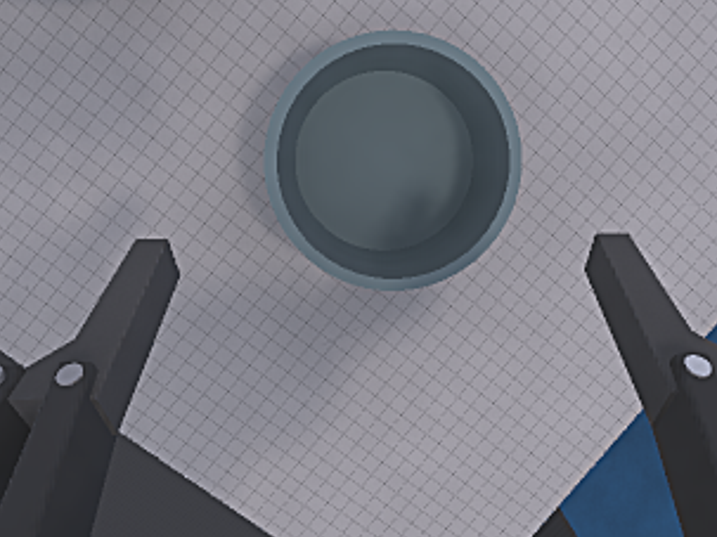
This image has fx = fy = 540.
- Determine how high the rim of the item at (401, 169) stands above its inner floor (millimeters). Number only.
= 46
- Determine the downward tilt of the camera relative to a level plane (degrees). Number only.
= 78
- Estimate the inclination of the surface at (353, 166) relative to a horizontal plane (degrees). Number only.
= 0
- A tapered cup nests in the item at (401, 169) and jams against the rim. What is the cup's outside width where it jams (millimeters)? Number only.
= 88
